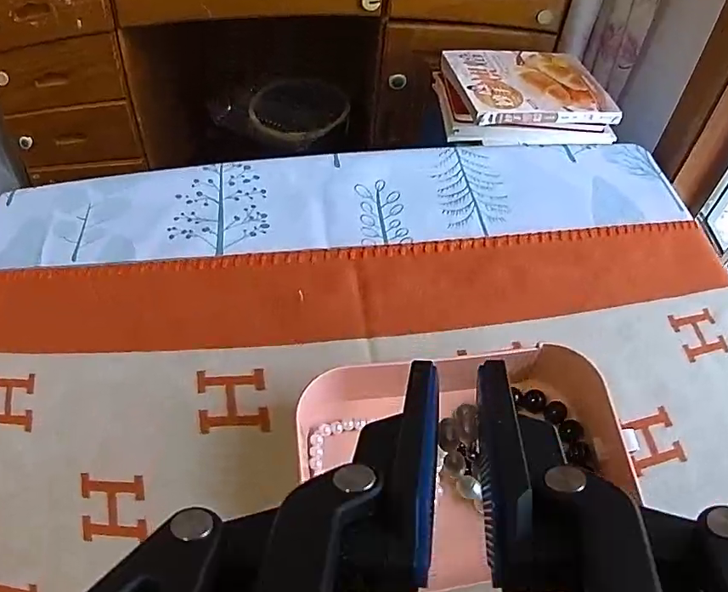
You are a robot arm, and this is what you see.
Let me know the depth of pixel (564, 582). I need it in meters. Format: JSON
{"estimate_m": 0.066}
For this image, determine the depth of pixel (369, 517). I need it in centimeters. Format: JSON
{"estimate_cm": 8.0}
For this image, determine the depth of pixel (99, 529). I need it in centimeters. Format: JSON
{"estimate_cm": 27.1}
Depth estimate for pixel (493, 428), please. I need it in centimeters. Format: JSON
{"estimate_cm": 9.6}
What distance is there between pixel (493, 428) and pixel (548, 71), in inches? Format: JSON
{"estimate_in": 31.1}
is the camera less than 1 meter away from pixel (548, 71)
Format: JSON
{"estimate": true}
